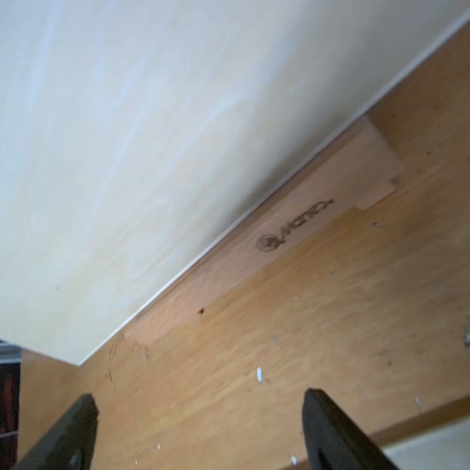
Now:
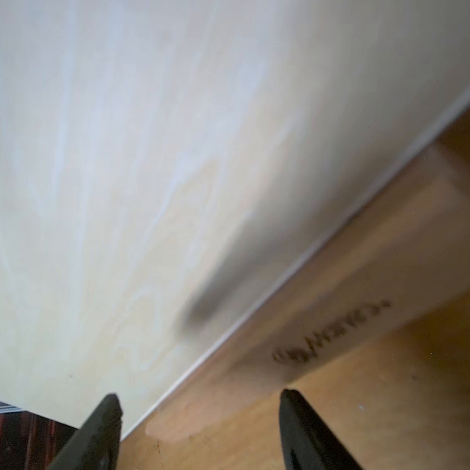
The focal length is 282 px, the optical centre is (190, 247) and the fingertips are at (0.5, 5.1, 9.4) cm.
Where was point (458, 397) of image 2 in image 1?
[355, 278]
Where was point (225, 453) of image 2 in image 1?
[183, 359]
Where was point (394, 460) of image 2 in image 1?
[314, 325]
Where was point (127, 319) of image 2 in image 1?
[141, 229]
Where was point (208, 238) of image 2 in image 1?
[225, 158]
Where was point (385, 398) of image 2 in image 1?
[312, 290]
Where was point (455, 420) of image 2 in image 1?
[352, 291]
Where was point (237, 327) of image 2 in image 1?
[227, 233]
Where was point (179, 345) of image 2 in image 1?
[175, 251]
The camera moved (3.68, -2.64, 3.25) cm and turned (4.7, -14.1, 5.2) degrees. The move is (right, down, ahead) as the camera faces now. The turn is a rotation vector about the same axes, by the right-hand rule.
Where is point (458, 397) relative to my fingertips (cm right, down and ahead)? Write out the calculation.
In image 1: (355, 278)
Lens distortion: small
Corrected for the turn = (355, 278) rotated by (-4.7, 14.1, -5.2) degrees = (473, 289)
Shift in y = 289 - 397 = -108 px
Pixels from centre = 289 - 247 = 42 px
Depth = (focal length * move down - pixels from centre * move ahead) / shift = (282 * (-2.64) - 42 * 3.25) / (-108) = (-744.48 - 136.5) / (-108) = -880.98 / (-108) = 8.2 cm
Right of the camera ~ 7.8 cm
Down from the camera ~ 4.0 cm
From the fingertips = (right, down, depth) - fingertips = (7.8, 4.0, 8.2) - (0.5, 5.1, 9.4) = (7.3, -1.1, -1.2) cm
Between the fingers? no
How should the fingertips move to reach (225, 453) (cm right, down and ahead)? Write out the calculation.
In image 1: (183, 359)
Lens distortion: small
Corrected for the turn = (183, 359) rotated by (-4.7, 14.1, -5.2) degrees = (267, 388)
Shift in y = 388 - 453 = -65 px
Pixels from centre = 388 - 247 = 141 px
Depth = (focal length * move down - pixels from centre * move ahead) / shift = (282 * (-2.64) - 141 * 3.25) / (-65) = (-744.48 - 458.25) / (-65) = -1202.73 / (-65) = 18.5 cm
Right of the camera ~ 2.3 cm
Down from the camera ~ 12.6 cm
From the fingertips = (right, down, depth) - fingertips = (2.3, 12.6, 18.5) - (0.5, 5.1, 9.4) = (1.8, 7.5, 9.1) cm
Between the fingers? no
